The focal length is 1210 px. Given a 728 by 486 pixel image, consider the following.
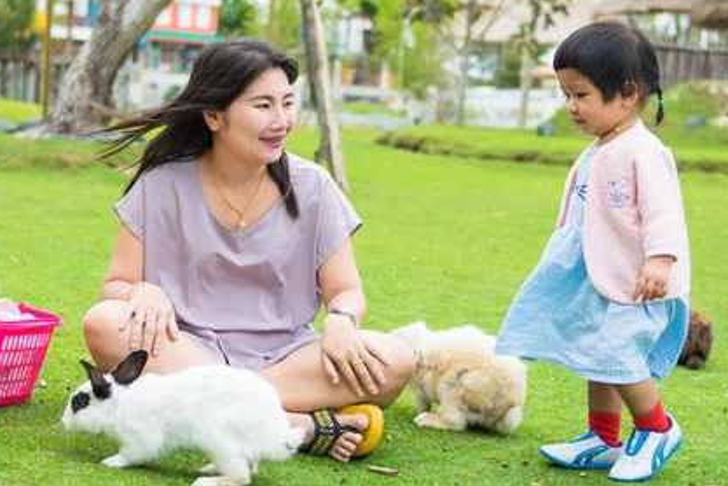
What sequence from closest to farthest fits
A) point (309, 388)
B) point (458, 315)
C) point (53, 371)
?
point (309, 388) < point (53, 371) < point (458, 315)

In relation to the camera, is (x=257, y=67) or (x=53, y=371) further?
(x=53, y=371)

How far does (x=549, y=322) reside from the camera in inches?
151

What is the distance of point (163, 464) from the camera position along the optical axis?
356cm

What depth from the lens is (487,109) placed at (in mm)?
30490

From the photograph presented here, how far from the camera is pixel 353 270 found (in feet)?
13.3

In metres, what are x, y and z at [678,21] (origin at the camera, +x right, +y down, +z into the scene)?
(7.86, -5.53, 30.55)

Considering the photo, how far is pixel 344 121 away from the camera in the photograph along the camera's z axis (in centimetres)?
2859

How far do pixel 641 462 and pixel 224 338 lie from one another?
1.36 m

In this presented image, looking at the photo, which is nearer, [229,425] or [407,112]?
[229,425]

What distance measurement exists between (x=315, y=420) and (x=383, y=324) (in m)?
2.32

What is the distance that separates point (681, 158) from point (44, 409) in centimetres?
1525

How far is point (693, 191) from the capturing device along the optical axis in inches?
612

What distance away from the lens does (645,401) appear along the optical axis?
370cm

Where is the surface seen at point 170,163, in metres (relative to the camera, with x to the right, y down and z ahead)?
(-0.65, -0.27, 4.04)

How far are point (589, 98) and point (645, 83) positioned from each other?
18 centimetres

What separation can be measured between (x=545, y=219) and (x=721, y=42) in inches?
785

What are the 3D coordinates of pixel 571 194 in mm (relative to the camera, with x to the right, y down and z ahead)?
(676, -157, 3974)

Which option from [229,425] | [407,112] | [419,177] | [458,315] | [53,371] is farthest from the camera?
[407,112]

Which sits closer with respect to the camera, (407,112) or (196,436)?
(196,436)

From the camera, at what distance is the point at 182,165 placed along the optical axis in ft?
13.3

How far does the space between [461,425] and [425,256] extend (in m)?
4.33

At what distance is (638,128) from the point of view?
3.80m
